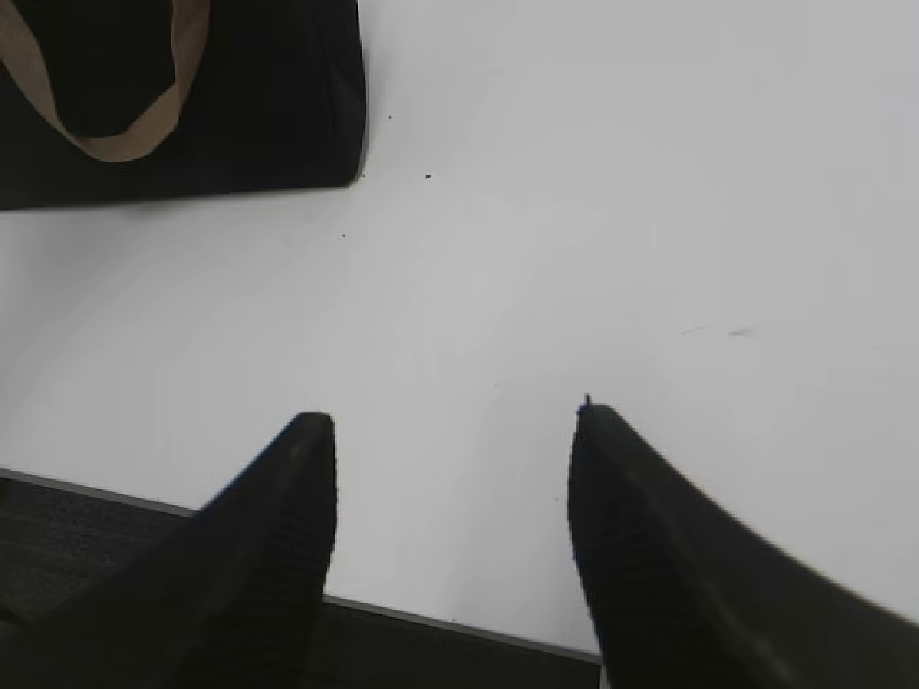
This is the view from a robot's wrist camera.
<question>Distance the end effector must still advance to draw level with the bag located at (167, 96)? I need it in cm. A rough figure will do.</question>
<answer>34</answer>
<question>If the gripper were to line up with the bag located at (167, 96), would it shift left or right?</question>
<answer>left</answer>
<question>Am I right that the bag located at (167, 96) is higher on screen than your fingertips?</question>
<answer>yes</answer>
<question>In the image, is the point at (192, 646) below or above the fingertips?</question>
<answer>below</answer>
